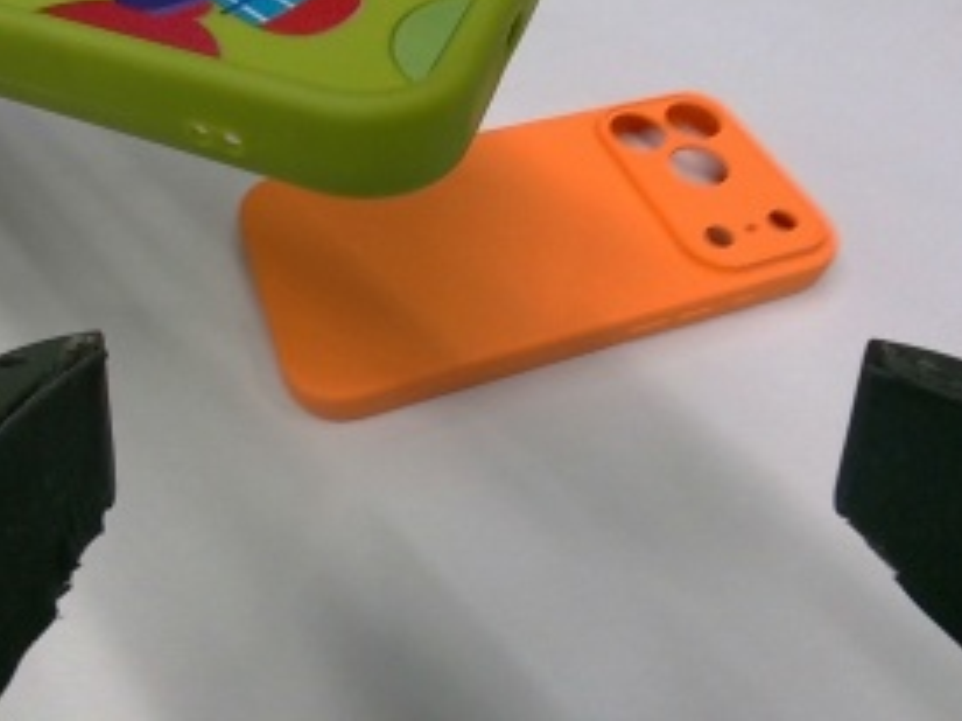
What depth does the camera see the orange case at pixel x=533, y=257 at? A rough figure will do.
approx. 19 centimeters
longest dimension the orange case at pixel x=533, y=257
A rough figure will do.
approx. 15 centimeters
